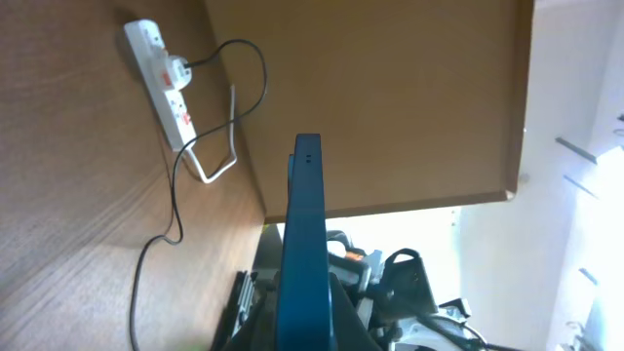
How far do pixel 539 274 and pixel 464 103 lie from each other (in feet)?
10.168

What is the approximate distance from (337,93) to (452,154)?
1.282ft

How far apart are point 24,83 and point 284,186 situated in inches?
30.08

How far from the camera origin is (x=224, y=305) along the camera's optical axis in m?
0.648

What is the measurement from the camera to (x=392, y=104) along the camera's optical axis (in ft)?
2.906

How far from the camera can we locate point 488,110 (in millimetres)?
878

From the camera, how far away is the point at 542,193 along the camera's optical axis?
9.057ft

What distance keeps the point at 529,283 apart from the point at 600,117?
167.7 centimetres

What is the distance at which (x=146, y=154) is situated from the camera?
18.46 inches

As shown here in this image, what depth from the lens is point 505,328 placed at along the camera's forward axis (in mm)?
3392

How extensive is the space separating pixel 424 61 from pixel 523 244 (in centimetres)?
289.7

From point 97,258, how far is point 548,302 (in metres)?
4.090

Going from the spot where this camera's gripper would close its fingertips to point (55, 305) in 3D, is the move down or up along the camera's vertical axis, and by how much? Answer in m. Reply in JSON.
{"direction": "down", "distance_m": 0.088}

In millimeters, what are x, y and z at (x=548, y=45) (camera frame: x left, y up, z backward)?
(-1725, 956, -2290)

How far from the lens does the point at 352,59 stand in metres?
0.841

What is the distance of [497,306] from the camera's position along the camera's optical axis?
10.790 feet

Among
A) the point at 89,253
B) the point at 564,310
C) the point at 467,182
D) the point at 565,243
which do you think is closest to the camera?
the point at 89,253

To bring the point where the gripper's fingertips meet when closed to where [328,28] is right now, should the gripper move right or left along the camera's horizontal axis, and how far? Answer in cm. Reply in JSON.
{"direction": "right", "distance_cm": 4.1}

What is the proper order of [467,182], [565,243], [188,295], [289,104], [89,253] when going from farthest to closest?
[565,243]
[467,182]
[289,104]
[188,295]
[89,253]

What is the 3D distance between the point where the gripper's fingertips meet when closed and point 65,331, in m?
0.333

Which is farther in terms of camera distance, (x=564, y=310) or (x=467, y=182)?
(x=564, y=310)

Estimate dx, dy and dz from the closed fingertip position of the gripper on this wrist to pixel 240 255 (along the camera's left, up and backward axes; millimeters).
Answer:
(176, -162, -681)

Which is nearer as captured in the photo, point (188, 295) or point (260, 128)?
point (188, 295)

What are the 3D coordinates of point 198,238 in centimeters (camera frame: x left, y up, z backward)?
(21.1, -11.5, -58.4)

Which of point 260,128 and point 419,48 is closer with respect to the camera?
point 419,48

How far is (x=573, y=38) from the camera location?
7.427 ft

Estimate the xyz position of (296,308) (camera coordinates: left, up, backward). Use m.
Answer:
(0.003, -0.028, -0.068)
